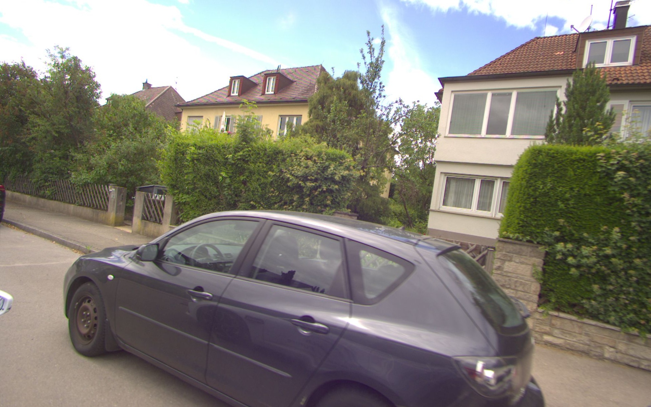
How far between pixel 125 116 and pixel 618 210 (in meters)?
13.8

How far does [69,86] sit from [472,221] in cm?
1521

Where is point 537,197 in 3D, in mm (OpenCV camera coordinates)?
(2814, -192, 4477)

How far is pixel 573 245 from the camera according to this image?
14.2 ft

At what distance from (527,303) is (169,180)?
8.17m

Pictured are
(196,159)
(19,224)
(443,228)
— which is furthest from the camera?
(443,228)

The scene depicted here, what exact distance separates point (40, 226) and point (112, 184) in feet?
7.87

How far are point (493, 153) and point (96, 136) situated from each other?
46.3 feet

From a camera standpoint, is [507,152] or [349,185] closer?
[349,185]

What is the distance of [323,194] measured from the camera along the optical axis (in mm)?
6370

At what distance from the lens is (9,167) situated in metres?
15.1

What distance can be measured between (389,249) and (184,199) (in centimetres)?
747

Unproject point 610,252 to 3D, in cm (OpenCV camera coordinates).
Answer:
(337, 45, 398)

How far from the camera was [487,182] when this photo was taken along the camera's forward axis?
41.0ft

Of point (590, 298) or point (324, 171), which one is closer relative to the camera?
point (590, 298)

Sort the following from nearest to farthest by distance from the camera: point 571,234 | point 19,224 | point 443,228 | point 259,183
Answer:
1. point 571,234
2. point 259,183
3. point 19,224
4. point 443,228

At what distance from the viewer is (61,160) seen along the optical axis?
12.7 meters

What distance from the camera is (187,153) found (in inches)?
325

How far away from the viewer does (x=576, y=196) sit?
4.24 metres

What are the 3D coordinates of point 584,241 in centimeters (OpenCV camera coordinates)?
(329, 36, 428)

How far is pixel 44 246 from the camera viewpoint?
23.1ft

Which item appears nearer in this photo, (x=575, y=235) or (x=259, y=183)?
(x=575, y=235)

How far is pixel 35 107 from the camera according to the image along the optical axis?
43.1ft
